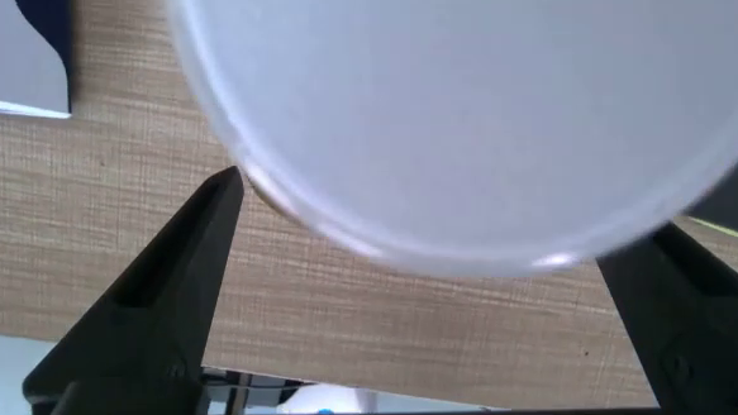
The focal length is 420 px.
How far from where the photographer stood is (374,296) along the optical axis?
21.2 centimetres

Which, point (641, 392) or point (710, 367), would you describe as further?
point (641, 392)

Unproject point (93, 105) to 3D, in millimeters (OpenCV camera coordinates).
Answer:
(-134, -50, 199)

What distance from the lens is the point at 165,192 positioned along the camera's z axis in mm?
205

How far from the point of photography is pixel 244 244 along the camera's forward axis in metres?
0.208

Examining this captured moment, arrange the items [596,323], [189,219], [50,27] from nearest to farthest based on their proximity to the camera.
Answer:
[189,219], [50,27], [596,323]

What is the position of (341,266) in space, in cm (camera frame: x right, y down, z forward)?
(-1.4, 3.0, 21.0)

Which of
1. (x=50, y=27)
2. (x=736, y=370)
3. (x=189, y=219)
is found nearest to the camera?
(x=736, y=370)

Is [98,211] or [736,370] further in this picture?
[98,211]

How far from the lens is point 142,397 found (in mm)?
61

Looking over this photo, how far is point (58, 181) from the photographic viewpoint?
0.675ft

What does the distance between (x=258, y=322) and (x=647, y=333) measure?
176 millimetres

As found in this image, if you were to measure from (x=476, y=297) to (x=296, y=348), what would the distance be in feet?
0.318

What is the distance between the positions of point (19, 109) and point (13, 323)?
122mm

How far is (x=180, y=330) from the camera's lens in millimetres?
79

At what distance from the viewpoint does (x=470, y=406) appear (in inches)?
8.90

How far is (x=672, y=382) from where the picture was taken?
0.080 metres

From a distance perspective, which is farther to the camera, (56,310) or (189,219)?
(56,310)

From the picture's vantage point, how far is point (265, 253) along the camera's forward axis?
20.9 centimetres

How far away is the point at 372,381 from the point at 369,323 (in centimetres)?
3.3

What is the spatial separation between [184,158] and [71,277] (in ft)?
0.293

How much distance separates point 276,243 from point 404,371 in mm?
95

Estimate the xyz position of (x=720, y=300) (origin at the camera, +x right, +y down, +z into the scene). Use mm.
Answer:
(63, 17, 74)
